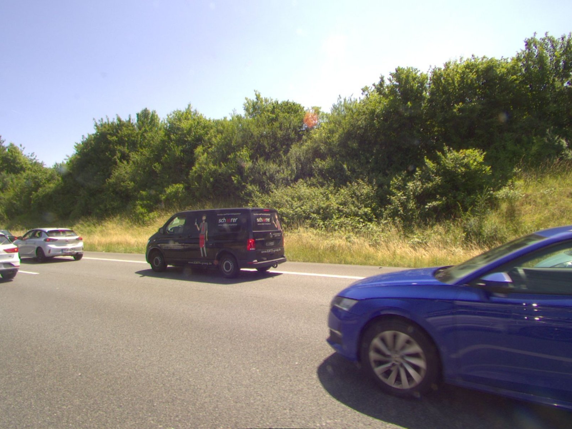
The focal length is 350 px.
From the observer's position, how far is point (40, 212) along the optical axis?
39243 millimetres

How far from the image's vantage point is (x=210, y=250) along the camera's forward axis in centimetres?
1007

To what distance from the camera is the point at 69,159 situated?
36179mm

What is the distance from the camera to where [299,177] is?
83.5ft

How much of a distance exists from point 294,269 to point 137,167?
91.1 feet

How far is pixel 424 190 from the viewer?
17503 mm

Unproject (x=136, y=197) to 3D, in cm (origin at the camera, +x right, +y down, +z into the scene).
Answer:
(-1409, -149, 3293)

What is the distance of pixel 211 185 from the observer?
2767 centimetres

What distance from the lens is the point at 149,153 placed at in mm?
34273

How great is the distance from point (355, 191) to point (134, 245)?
528 inches

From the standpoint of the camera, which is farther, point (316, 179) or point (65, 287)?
point (316, 179)

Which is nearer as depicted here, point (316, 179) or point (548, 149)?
point (548, 149)

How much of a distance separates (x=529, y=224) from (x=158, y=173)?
31168 millimetres

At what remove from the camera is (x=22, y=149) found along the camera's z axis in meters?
58.9

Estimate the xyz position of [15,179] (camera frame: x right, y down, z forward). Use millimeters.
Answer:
(-39749, -4984, 50891)

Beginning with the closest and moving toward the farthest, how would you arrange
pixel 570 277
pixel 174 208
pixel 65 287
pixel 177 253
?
pixel 570 277, pixel 65 287, pixel 177 253, pixel 174 208

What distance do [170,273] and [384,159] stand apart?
16.6 meters

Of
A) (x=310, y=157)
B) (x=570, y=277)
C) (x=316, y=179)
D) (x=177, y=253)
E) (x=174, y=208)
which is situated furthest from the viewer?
(x=174, y=208)

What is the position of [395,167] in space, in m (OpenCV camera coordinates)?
(6.91, -2.83, 22.26)

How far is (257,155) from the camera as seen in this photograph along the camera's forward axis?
2807cm

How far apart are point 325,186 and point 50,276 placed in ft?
50.3

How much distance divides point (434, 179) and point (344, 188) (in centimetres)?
525

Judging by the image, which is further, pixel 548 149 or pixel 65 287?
pixel 548 149
